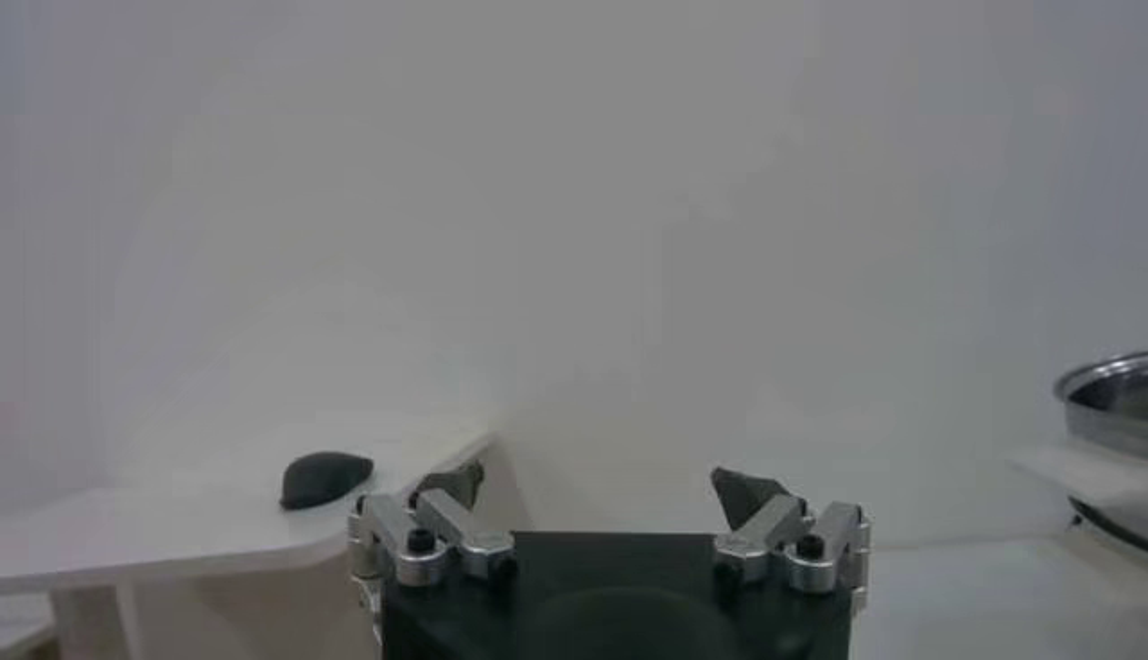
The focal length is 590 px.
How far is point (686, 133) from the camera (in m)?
0.651
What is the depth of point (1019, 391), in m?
0.619
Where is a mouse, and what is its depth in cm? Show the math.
Pixel: (325, 476)
Opposite edges: (282, 488), (372, 465)
Span in pixels = sqrt((372 - 282)^2 + (488 - 465)^2) = 93 px
Actual span: about 8.4 cm
Distance from the camera = focal length * actual span / span in pixels = 590 * 8.4 / 93 = 53.3 cm
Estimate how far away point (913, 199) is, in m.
0.616
